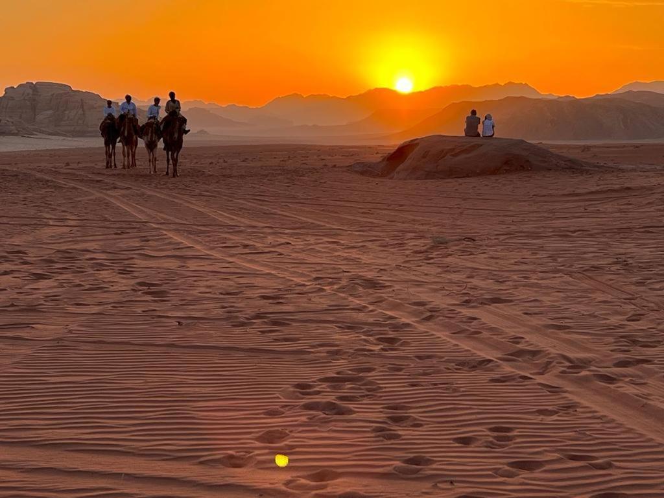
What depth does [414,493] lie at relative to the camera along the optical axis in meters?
3.97

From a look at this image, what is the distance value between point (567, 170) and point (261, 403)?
2035cm

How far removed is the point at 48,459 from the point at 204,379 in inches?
60.7

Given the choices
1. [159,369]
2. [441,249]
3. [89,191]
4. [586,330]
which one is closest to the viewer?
[159,369]

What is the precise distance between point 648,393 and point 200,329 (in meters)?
3.66

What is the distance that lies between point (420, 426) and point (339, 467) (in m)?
0.78

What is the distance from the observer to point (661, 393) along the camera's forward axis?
5426 mm

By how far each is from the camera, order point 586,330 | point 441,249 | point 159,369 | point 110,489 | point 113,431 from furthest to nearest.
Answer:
point 441,249
point 586,330
point 159,369
point 113,431
point 110,489

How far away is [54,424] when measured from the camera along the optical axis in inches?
189

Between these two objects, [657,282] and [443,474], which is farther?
[657,282]

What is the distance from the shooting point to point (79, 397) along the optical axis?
5.24 meters

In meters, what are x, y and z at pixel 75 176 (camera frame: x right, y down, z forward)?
(-7.94, -2.26, 24.77)

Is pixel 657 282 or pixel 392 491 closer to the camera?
pixel 392 491

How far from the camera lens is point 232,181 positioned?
23.2 metres

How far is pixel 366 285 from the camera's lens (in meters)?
8.89

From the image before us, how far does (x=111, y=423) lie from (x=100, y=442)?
0.95ft

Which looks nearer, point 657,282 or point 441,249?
point 657,282

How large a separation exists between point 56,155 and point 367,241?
3659 cm

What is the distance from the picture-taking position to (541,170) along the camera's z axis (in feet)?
77.9

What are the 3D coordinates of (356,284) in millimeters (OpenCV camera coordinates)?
(279, 396, 8953)

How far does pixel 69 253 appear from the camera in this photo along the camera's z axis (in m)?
10.8

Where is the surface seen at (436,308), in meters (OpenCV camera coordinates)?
(1.02, 0.59, 7.80)

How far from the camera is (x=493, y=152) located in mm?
24688
